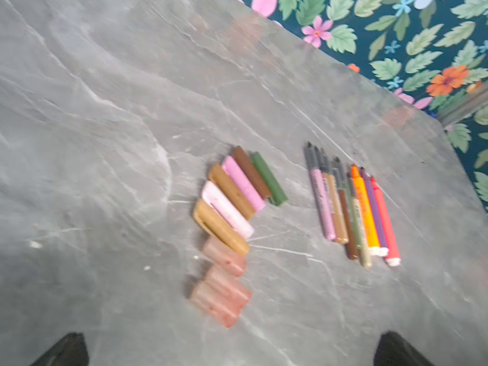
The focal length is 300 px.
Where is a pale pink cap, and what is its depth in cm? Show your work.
Position in the image: (216, 251)
Edges: (205, 242), (244, 270)
Size in pixels = sqrt((244 - 205)^2 + (270 - 242)^2) = 48 px
True size: about 3.8 cm
Distance from the camera = focal length * true size / size in pixels = 300 * 3.8 / 48 = 23.8 cm
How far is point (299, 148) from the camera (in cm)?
38.0
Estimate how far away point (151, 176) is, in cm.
24.9
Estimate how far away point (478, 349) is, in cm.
39.3
